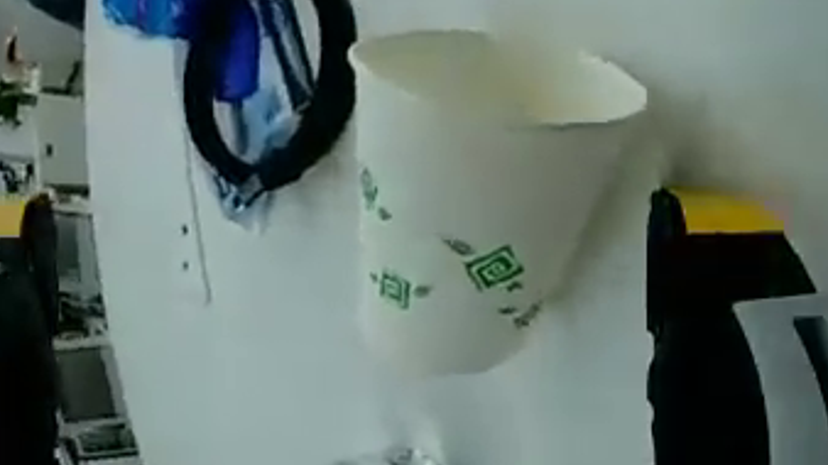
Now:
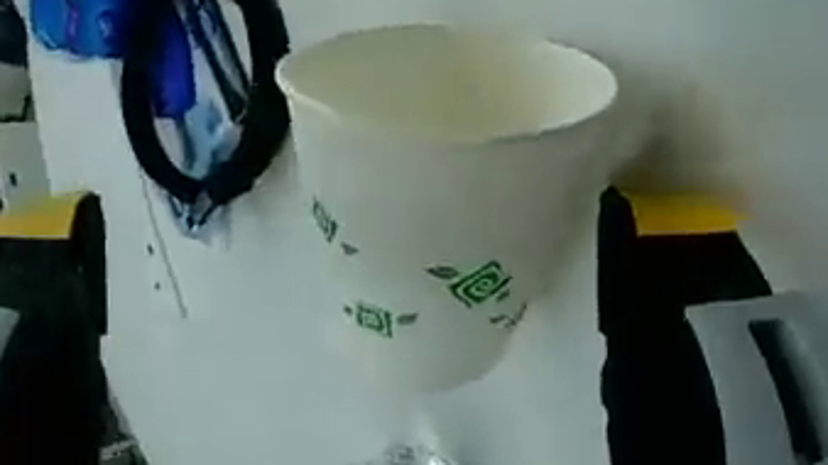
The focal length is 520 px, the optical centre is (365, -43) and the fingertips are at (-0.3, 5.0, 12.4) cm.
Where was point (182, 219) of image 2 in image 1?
[227, 199]
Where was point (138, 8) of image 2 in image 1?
out of view
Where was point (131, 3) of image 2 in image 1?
out of view
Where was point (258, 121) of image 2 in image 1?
[317, 114]
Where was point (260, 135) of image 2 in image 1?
[317, 129]
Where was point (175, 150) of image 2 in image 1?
[229, 133]
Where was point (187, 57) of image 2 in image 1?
[254, 46]
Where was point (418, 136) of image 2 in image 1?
[476, 116]
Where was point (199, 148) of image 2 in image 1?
[254, 135]
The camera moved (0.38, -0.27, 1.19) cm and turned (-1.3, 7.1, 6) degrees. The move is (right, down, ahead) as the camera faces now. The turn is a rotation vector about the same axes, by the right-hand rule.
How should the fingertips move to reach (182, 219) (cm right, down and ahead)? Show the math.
In image 1: (227, 199)
Lens distortion: too large to triangulate
Depth ≈ 25.8 cm
Right of the camera ≈ -10.5 cm
Down from the camera ≈ 15.0 cm
Offset = (right, down, depth) - fingertips = (-10.5, 15.0, 25.8) - (-0.3, 5.0, 12.4) = (-10.2, 10.0, 13.4) cm
Between the fingers? no
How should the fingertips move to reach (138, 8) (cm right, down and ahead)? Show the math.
In image 1: out of view, so can't triangulate
Depth ≈ 29.5 cm
Right of the camera ≈ -13.9 cm
Down from the camera ≈ 3.1 cm
Offset = (right, down, depth) - fingertips = (-13.9, 3.1, 29.5) - (-0.3, 5.0, 12.4) = (-13.6, -1.9, 17.1) cm
Between the fingers? no
